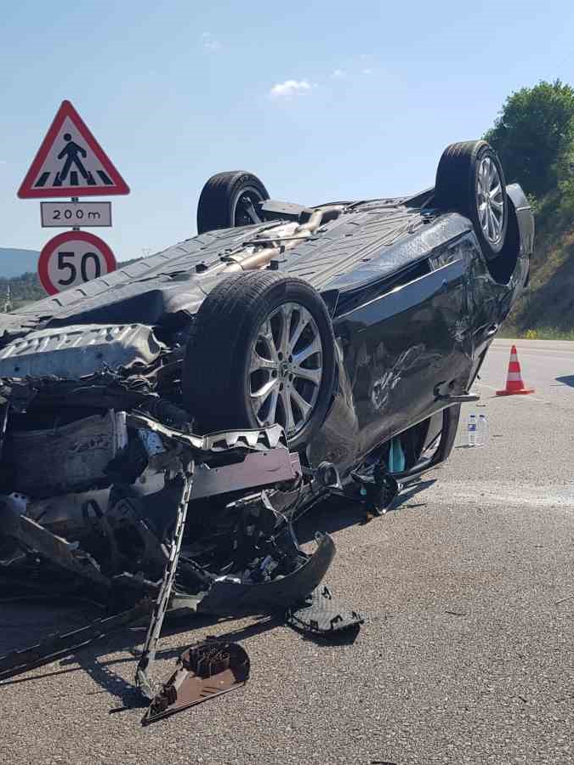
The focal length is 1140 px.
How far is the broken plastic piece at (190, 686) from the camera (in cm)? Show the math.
Edges: (144, 714), (250, 669)
Real size ≈ 33.8 cm
Size in the image = √((250 - 144)² + (714 - 669)²) = 115 px
Distance = focal length · real size / size in the image = 1140 · 33.8 / 115 = 335.1 cm
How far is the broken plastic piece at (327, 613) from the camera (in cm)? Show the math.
Edges: (306, 597), (353, 636)
Real size ≈ 21.0 cm
Size in the image = √((353 - 306)² + (636 - 597)²) = 61 px
Distance = focal length · real size / size in the image = 1140 · 21.0 / 61 = 392.5 cm
